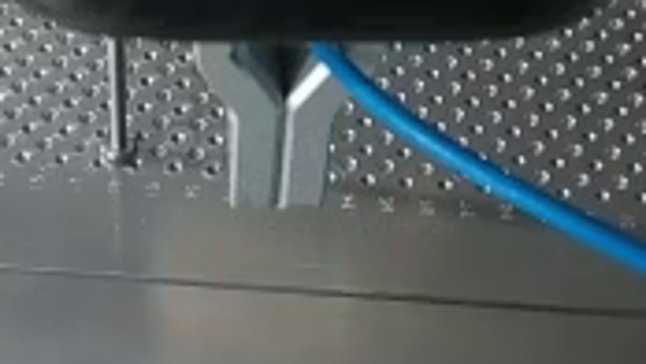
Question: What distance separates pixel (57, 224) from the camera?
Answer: 549 mm or so.

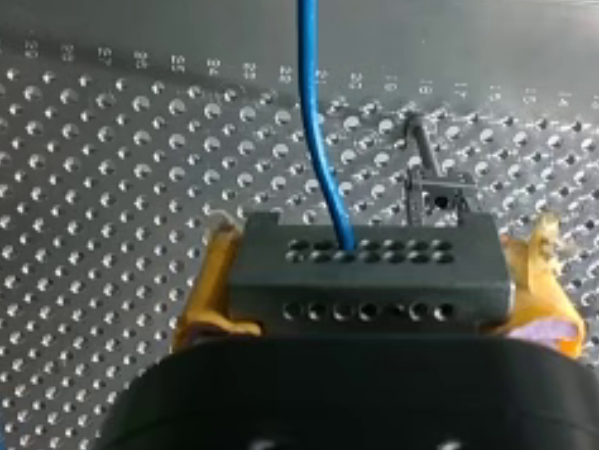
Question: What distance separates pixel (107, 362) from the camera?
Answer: 507 mm or so.

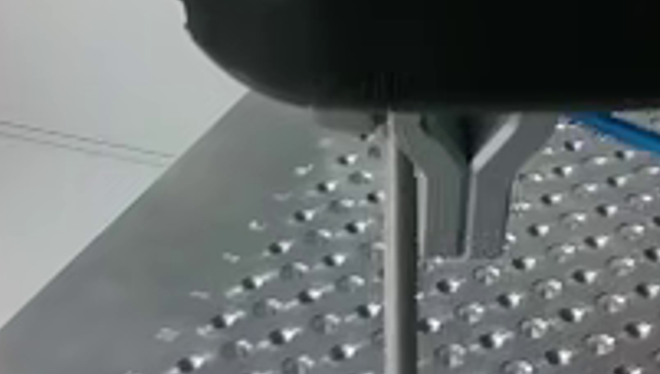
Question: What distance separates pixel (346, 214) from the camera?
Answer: 357 mm or so.

